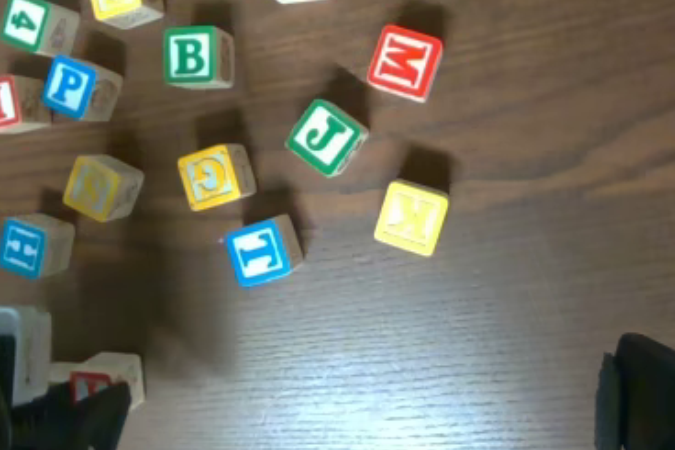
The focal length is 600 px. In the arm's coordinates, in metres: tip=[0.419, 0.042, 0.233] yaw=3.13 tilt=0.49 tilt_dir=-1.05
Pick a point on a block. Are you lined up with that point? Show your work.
Block: at (413, 212)
Going straight down, the gripper lands at: (400, 251)
Gap right in the image ≈ 0.006 m
Gap up in the image ≈ 0.020 m
Image right, in the arm's axes = (cos(yaw), sin(yaw)) = (cos(3.13), sin(3.13)) = (-1.000, 0.012)
Image up, in the arm's axes = (-sin(yaw), cos(yaw)) = (-0.012, -1.000)
Move = gap right × image right + gap up × image up = 0.006 × (-1.000, 0.012) + 0.020 × (-0.012, -1.000) = (-0.006, -0.020) m
Target = tip + move = (0.419, 0.042) + (-0.006, -0.020) = (0.413, 0.022) m
Distance to move = √((-0.006)² + (-0.020)²) = 0.021 m
Lined up (within 0.02 m)? 0.021 ≥ 0.02, so no
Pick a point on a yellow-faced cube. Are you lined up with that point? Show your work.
Yellow-faced cube: at (213, 169)
Going straight down, the gripper lands at: (400, 251)
Gap right in the image ≈ -0.099 m
Gap up in the image ≈ 0.041 m
Image right, in the arm's axes = (cos(yaw), sin(yaw)) = (cos(3.13), sin(3.13)) = (-1.000, 0.012)
Image up, in the arm's axes = (-sin(yaw), cos(yaw)) = (-0.012, -1.000)
Move = gap right × image right + gap up × image up = -0.099 × (-1.000, 0.012) + 0.041 × (-0.012, -1.000) = (0.099, -0.042) m
Target = tip + move = (0.419, 0.042) + (0.099, -0.042) = (0.518, 0.000) m
Distance to move = √(0.099² + (-0.042)²) = 0.108 m
Lined up (within 0.02 m)? 0.108 ≥ 0.02, so no
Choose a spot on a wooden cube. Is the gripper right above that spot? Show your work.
Wooden cube: at (103, 186)
Going straight down, the gripper lands at: (400, 251)
Gap right in the image ≈ -0.168 m
Gap up in the image ≈ 0.031 m
Image right, in the arm's axes = (cos(yaw), sin(yaw)) = (cos(3.13), sin(3.13)) = (-1.000, 0.012)
Image up, in the arm's axes = (-sin(yaw), cos(yaw)) = (-0.012, -1.000)
Move = gap right × image right + gap up × image up = -0.168 × (-1.000, 0.012) + 0.031 × (-0.012, -1.000) = (0.168, -0.033) m
Target = tip + move = (0.419, 0.042) + (0.168, -0.033) = (0.587, 0.009) m
Distance to move = √(0.168² + (-0.033)²) = 0.171 m
Lined up (within 0.02 m)? 0.171 ≥ 0.02, so no
